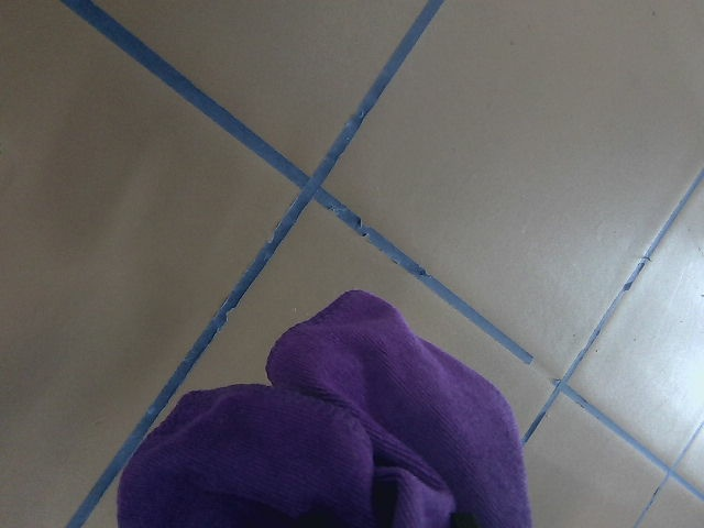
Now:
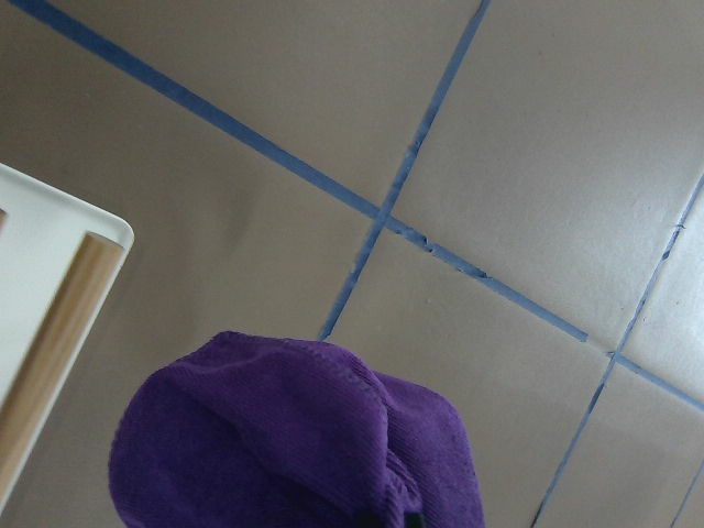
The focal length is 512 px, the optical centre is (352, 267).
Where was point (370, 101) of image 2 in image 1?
[310, 56]
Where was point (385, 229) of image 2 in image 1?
[314, 201]
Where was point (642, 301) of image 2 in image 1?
[597, 331]
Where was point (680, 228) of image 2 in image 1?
[646, 260]
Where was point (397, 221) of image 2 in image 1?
[328, 195]
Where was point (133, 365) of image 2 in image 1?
out of view
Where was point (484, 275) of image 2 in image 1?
[423, 272]
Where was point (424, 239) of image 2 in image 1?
[357, 220]
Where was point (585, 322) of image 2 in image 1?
[531, 343]
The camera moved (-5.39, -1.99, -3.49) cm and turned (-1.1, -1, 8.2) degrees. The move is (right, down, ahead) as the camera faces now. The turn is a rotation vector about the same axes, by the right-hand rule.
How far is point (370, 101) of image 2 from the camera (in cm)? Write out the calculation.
Same point in image 1: (310, 56)
Lens distortion: small
Without the rotation = (310, 56) rotated by (1.1, 1, -8.2) degrees = (288, 52)
Shift in x = 288 - 370 = -82 px
Pixels from centre = 288 - 352 = -64 px
Depth = (focal length * move right - pixels from centre * move ahead) / shift = (512 * (-5.39) - (-64) * (-3.49)) / (-82) = (-2759.68 - 223.36) / (-82) = -2983.04 / (-82) = 36.4 cm
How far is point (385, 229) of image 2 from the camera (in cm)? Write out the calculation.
Same point in image 1: (314, 201)
Lens distortion: small
Without the rotation = (314, 201) rotated by (1.1, 1, -8.2) degrees = (313, 197)
Shift in x = 313 - 385 = -72 px
Pixels from centre = 313 - 352 = -39 px
Depth = (focal length * move right - pixels from centre * move ahead) / shift = (512 * (-5.39) - (-39) * (-3.49)) / (-72) = (-2759.68 - 136.11) / (-72) = -2895.79 / (-72) = 40.2 cm
